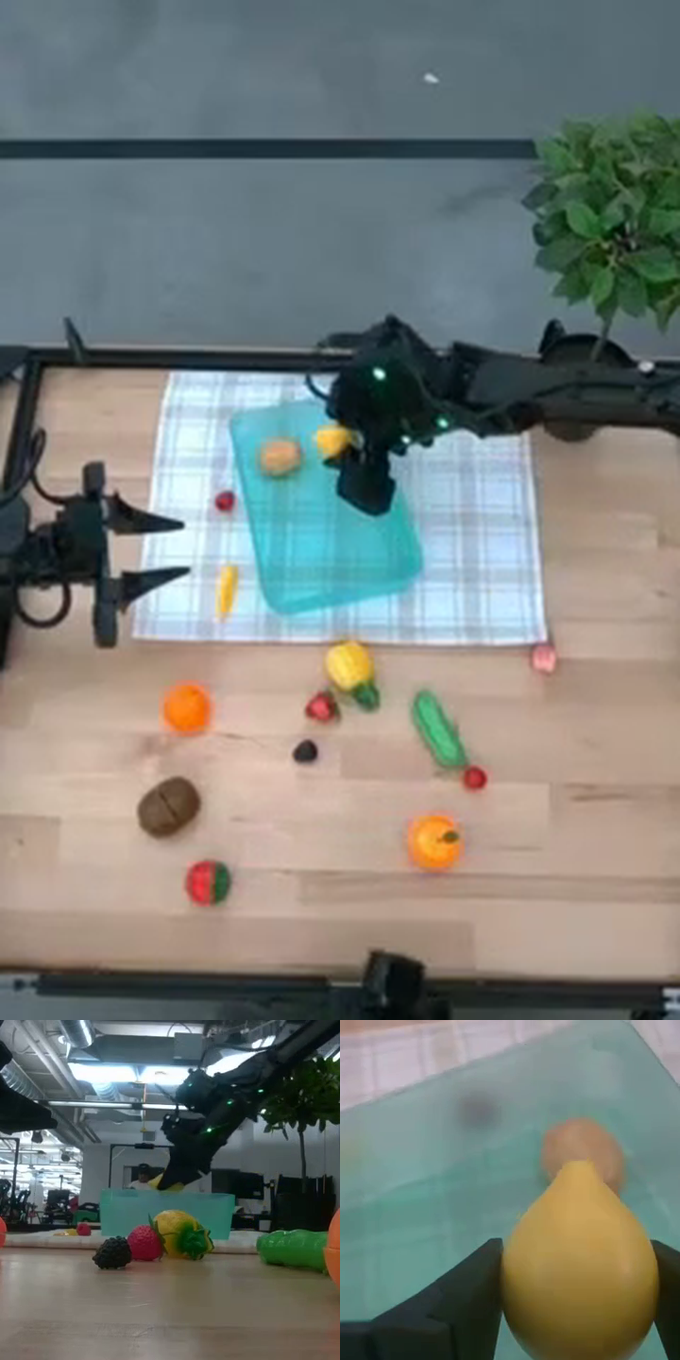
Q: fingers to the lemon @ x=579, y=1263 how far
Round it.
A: 0.03 metres
